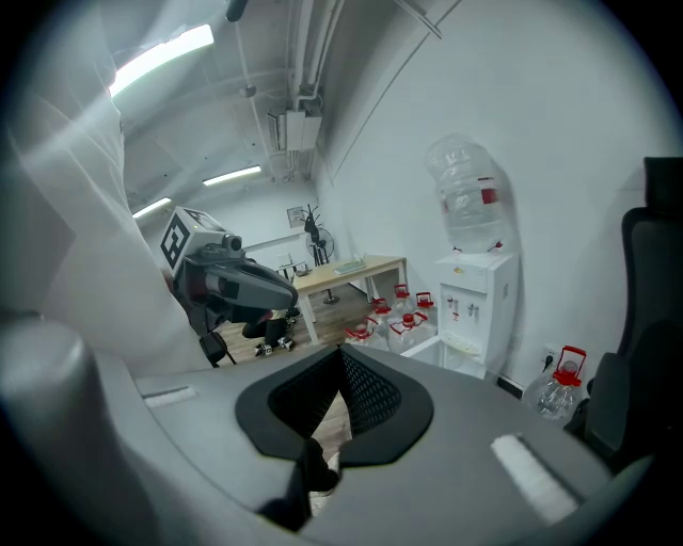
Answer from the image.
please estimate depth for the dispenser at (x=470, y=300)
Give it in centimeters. Around 57.4 centimeters.
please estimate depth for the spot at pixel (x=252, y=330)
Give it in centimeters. Around 173.1 centimeters.
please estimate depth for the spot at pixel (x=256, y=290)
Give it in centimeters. Around 16.4 centimeters.
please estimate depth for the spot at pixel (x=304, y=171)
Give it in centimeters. Around 417.6 centimeters.
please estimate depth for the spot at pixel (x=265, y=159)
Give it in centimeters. Around 325.0 centimeters.
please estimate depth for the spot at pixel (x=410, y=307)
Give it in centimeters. Around 121.6 centimeters.
